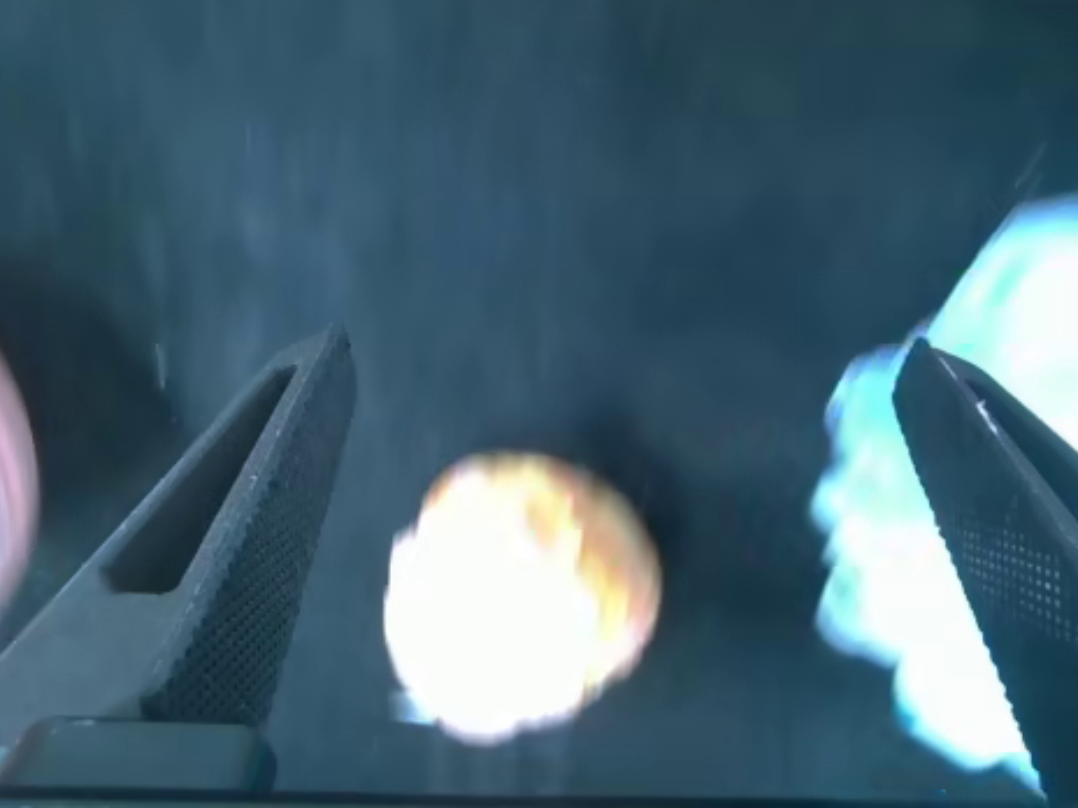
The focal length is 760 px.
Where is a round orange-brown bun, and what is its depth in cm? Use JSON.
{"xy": [523, 574], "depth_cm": 19.3}
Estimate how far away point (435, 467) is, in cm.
23.5
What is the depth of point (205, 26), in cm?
19.3
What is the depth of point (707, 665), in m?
0.255
